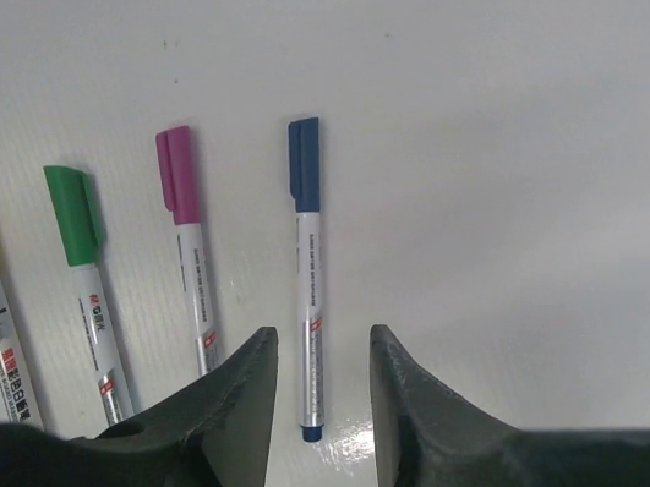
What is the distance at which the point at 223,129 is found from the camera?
21.0cm

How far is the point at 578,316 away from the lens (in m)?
0.220

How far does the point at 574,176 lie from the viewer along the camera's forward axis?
220mm

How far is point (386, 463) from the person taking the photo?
0.103 m

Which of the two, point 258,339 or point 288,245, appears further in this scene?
point 288,245

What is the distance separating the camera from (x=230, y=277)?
210 mm

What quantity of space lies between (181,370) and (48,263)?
0.071 m

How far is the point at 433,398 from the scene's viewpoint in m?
0.091

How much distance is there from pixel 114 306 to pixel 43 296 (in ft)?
0.095

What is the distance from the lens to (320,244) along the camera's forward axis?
0.697 ft

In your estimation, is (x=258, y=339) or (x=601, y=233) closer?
(x=258, y=339)

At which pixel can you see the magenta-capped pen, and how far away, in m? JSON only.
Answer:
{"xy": [187, 246], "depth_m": 0.201}

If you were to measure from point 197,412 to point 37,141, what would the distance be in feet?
0.568

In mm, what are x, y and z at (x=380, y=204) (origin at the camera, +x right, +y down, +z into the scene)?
(25, -17, 214)

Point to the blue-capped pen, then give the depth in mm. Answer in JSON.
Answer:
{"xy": [310, 275], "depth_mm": 209}

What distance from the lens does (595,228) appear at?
0.724 ft

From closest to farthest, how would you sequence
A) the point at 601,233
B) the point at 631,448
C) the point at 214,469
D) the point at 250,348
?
the point at 631,448 < the point at 214,469 < the point at 250,348 < the point at 601,233

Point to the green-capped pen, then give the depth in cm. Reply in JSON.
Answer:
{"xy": [87, 282], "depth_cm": 19.8}

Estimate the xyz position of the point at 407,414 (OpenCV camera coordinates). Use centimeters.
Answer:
(1.5, 3.0, 8.3)
